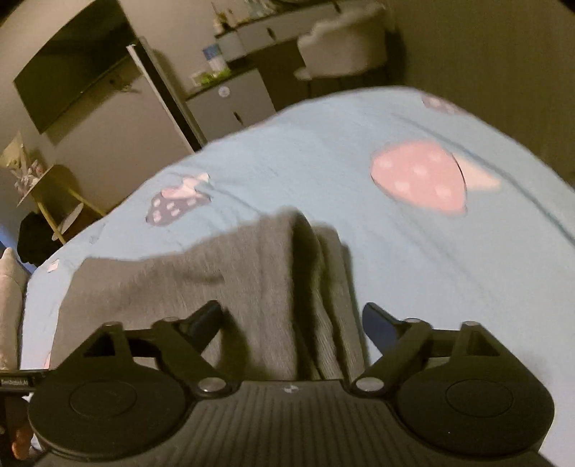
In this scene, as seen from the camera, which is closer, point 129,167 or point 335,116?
point 335,116

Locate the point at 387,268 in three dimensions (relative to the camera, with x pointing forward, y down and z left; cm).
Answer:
(21.9, 2.0, -8.1)

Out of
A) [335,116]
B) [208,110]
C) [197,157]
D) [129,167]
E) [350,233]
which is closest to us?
[350,233]

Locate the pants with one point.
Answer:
(222,280)

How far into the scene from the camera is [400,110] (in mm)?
392

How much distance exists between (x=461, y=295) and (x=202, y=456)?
0.681ft

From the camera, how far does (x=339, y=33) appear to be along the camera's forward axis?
882mm

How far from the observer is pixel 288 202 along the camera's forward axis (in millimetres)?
316

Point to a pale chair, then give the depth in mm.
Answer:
(345, 47), 945 mm

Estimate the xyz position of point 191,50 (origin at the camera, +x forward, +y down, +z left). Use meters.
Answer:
(1.241, -1.188, 0.620)

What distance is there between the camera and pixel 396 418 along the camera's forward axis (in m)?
0.045

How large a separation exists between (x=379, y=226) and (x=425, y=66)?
125.4cm

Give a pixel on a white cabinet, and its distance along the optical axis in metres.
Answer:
[230,104], 1.229 metres

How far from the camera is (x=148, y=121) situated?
1530 mm

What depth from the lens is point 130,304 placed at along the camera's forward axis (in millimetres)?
185

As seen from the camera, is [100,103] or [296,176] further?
[100,103]

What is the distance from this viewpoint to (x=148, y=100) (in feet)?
4.708

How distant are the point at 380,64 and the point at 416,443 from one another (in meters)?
1.449

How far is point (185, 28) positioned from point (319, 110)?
4.705 feet

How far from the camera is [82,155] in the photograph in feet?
4.931
